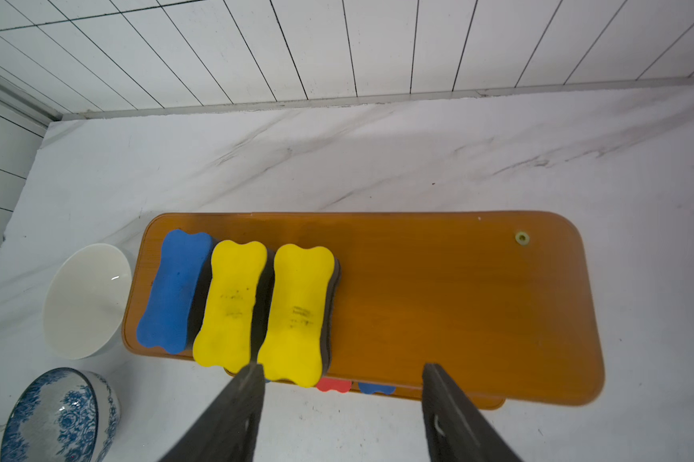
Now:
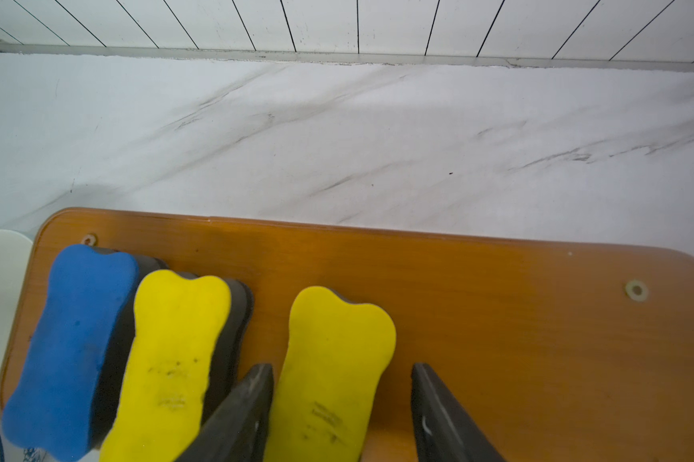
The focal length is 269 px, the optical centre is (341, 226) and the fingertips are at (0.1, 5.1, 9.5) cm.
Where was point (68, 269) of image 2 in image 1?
[172, 243]
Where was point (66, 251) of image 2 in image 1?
[171, 233]
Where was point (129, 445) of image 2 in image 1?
[210, 339]
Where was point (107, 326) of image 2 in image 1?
[195, 275]
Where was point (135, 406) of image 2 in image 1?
[213, 317]
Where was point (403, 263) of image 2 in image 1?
[374, 230]
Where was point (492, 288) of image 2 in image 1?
[430, 241]
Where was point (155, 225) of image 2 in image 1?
[217, 220]
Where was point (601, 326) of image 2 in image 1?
[500, 261]
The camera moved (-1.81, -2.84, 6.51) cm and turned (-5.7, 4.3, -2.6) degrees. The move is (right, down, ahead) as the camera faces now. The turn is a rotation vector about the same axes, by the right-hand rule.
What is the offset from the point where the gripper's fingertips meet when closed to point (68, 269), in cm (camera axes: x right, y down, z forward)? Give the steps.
In image 1: (172, 243)
Lens distortion: small
Corrected for the turn = (172, 243) rotated by (5.7, -4.3, 2.6) degrees = (142, 208)
Disparity in x = 142 − 68 = 74 px
Pixels from centre = 142 − 341 = -199 px
Depth = (focal length × move right − pixels from centre × move ahead) ÷ disparity = (269 × (-1.81) − (-199) × 6.51) ÷ 74 = (-486.89 − (-1295.49)) ÷ 74 = 808.6 ÷ 74 = 10.9 cm
Right of the camera = (x − centre x) × depth ÷ focal length = (68 − 341) × 10.9 ÷ 269 = -11.1 cm
Down from the camera = (y − centre y) × depth ÷ focal length = (269 − 226) × 10.9 ÷ 269 = 1.7 cm
Offset = (right, down, depth) − fingertips = (-11.1, 1.7, 10.9) − (0.1, 5.1, 9.5) = (-11.2, -3.4, 1.4) cm
Between the fingers? no
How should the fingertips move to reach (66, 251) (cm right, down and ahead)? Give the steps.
In image 1: (171, 233)
Lens distortion: small
Corrected for the turn = (171, 233) rotated by (5.7, -4.3, 2.6) degrees = (141, 197)
Disparity in x = 141 − 66 = 75 px
Pixels from centre = 141 − 341 = -200 px
Depth = (focal length × move right − pixels from centre × move ahead) ÷ disparity = (269 × (-1.81) − (-200) × 6.51) ÷ 75 = (-486.89 − (-1302)) ÷ 75 = 815.11 ÷ 75 = 10.9 cm
Right of the camera = (x − centre x) × depth ÷ focal length = (66 − 341) × 10.9 ÷ 269 = -11.1 cm
Down from the camera = (y − centre y) × depth ÷ focal length = (251 − 226) × 10.9 ÷ 269 = 1.0 cm
Offset = (right, down, depth) − fingertips = (-11.1, 1.0, 10.9) − (0.1, 5.1, 9.5) = (-11.2, -4.1, 1.4) cm
Between the fingers? no
